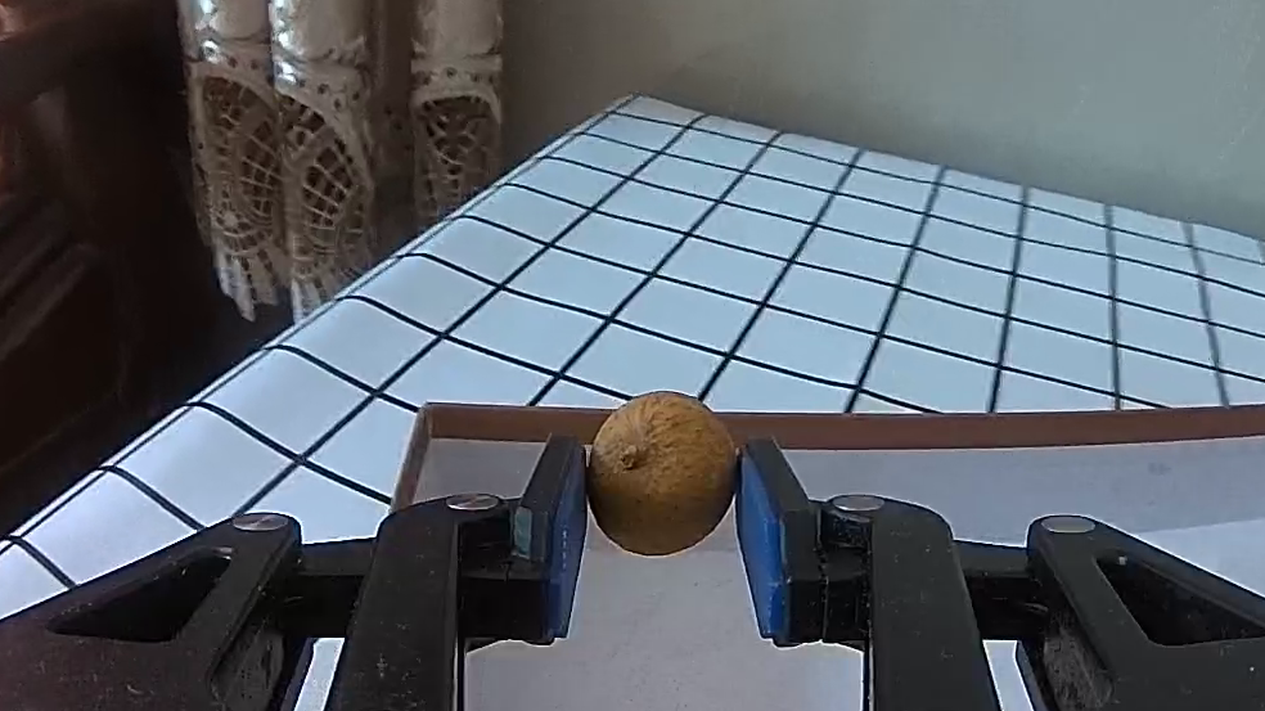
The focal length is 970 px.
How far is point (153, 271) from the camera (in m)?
0.621
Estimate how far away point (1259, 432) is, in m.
0.246
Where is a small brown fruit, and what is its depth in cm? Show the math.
Location: (660, 469)
Edges: (662, 392), (662, 554)
Apparent size = 554 - 392 = 162 px
Real size ≈ 2.4 cm
Distance from the camera = focal length · real size / apparent size = 970 · 2.4 / 162 = 14.4 cm
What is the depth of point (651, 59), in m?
0.600
